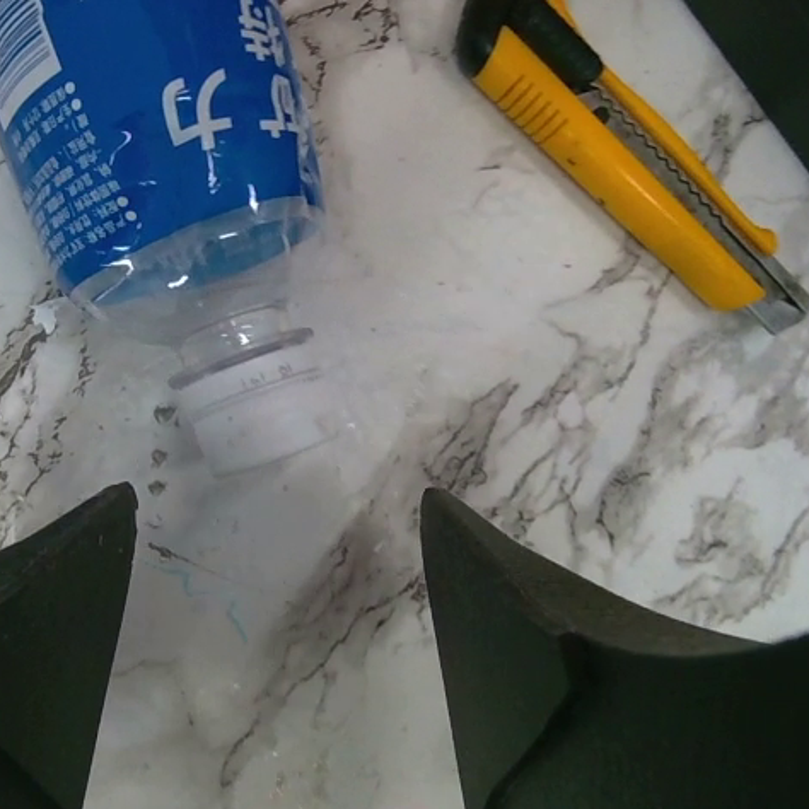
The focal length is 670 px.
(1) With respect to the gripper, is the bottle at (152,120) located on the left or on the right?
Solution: left
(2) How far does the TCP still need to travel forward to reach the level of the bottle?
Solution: approximately 3.0 centimetres
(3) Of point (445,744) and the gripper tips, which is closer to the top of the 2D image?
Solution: the gripper tips
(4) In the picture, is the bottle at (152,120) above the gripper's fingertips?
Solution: yes
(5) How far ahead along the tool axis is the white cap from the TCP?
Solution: approximately 0.5 centimetres
